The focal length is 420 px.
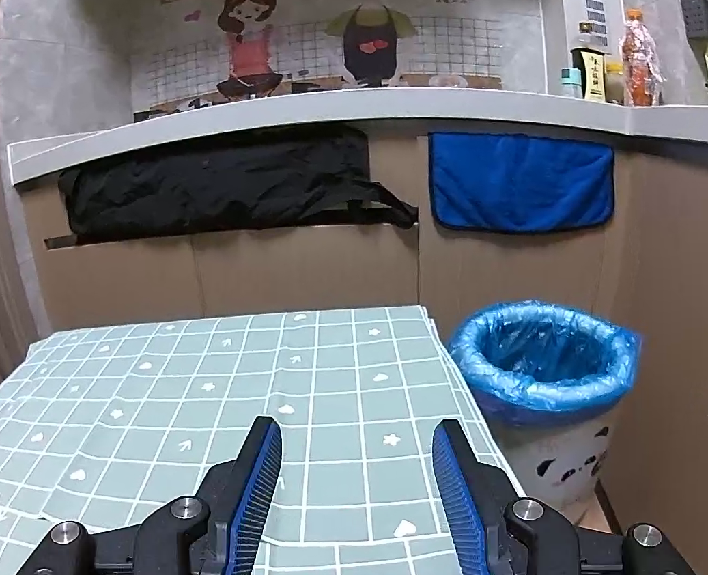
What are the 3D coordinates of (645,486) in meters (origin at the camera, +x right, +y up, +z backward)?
(0.527, -0.346, -0.556)

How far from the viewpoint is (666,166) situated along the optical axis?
1.743 ft

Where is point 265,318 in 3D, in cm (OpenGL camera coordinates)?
(-12.4, -4.3, -57.8)

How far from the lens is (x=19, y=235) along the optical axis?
0.790 meters

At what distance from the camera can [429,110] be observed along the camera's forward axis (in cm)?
64.6

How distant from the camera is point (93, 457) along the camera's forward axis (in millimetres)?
320

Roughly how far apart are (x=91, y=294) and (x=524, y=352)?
3.030ft

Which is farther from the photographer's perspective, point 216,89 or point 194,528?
point 216,89

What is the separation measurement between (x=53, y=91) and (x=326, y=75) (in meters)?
0.813

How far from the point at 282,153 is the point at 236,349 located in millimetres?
374

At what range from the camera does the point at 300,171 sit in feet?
2.366

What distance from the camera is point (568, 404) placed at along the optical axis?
385mm

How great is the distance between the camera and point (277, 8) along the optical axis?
1.104 metres

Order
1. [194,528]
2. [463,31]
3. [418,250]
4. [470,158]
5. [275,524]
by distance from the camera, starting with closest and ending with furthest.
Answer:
1. [194,528]
2. [275,524]
3. [470,158]
4. [418,250]
5. [463,31]

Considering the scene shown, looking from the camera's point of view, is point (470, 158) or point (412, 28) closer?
point (470, 158)

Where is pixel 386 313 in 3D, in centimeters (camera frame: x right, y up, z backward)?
(4.5, -3.6, -57.7)

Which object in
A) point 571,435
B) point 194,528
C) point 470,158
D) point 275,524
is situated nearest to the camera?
point 194,528

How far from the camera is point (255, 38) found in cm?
114.5

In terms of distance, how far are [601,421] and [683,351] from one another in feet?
0.833

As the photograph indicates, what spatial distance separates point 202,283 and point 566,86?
952 mm

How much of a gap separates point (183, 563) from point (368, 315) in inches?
20.21

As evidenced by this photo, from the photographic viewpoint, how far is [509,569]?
6.0cm

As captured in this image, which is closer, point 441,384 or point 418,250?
point 441,384
